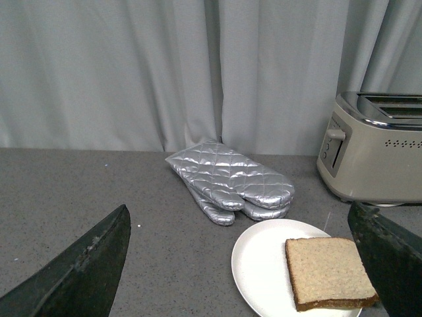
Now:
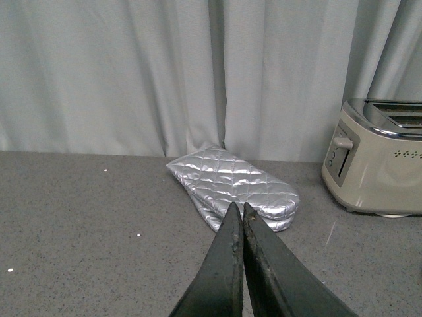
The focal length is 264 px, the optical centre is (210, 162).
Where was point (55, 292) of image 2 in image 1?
hidden
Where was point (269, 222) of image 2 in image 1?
[265, 212]
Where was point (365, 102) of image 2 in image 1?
[358, 95]
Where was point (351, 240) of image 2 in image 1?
[344, 228]
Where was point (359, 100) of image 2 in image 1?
[352, 93]
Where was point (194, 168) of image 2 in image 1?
[192, 161]
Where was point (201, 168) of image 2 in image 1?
[199, 162]
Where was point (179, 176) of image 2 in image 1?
[178, 169]
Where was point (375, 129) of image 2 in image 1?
[367, 120]
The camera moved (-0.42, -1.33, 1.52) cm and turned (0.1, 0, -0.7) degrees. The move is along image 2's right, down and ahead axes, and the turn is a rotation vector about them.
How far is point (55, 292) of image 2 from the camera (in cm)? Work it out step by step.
In image 1: hidden, so can't triangulate
Depth by eye ≈ 35.9 cm
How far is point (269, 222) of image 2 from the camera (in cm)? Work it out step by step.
In image 1: (265, 212)
Lens distortion: small
Without the rotation = (265, 212) rotated by (-0.1, 0, 0.7) degrees = (264, 213)
Disparity in y = 213 - 222 = -9 px, too small to triangulate
Depth by eye ≈ 46.0 cm
